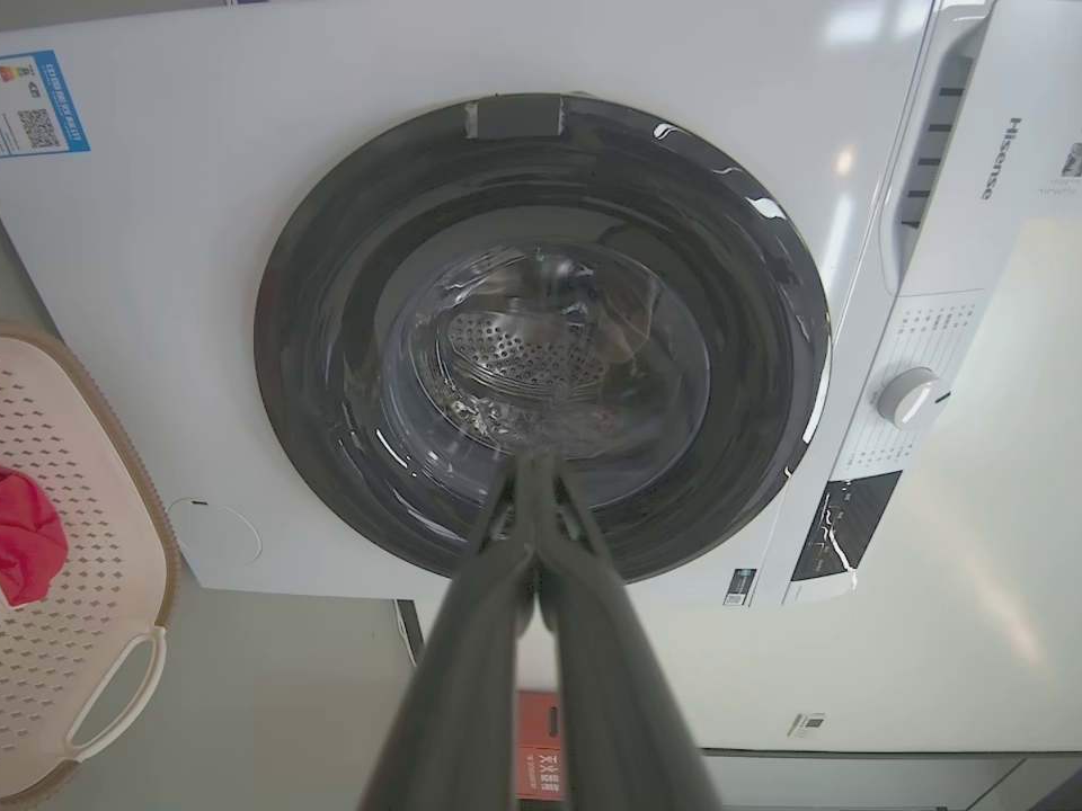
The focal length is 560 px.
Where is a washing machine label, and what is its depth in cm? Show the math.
Pixel: (3, 94)
Opposite edges: (3, 56), (17, 156)
Span in pixels = √((17 - 3)² + (156 - 56)²) = 101 px
True span ≈ 7.2 cm
Distance = focal length · true span / span in pixels = 560 · 7.2 / 101 = 39.9 cm
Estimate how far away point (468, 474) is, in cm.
58.2
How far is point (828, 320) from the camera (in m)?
0.445
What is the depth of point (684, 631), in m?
0.776
